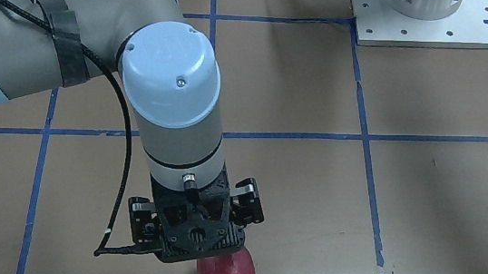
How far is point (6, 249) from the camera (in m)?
0.862
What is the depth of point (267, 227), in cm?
89.8
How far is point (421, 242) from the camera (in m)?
0.898
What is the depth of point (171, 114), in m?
0.508
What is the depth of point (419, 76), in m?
1.050
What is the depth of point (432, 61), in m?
1.064
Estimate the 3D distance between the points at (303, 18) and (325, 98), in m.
0.172
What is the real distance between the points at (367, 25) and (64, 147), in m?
0.542
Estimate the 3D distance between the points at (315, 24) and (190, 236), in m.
0.615
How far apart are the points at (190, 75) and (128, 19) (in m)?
0.105
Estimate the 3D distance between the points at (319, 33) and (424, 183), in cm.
32.9
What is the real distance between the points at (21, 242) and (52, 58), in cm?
39.9
